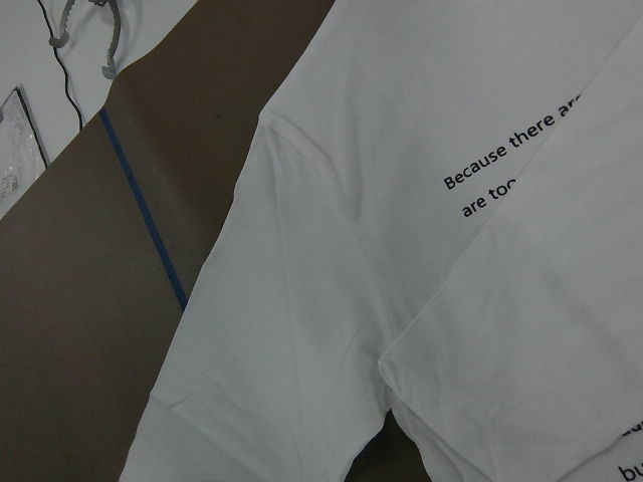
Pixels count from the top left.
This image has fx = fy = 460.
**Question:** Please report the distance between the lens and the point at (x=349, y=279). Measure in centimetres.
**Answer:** 35.6 centimeters

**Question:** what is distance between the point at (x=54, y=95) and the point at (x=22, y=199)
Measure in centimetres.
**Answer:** 24.7 centimeters

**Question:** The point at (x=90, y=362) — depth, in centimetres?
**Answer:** 48.4 centimeters

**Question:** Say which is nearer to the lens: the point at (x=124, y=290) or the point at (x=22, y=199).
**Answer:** the point at (x=124, y=290)

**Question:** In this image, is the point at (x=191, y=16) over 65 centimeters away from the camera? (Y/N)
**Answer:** N

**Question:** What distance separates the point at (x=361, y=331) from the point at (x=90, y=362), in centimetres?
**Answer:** 30.8 centimeters

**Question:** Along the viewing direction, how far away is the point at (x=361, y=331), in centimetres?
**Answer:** 34.7 centimeters

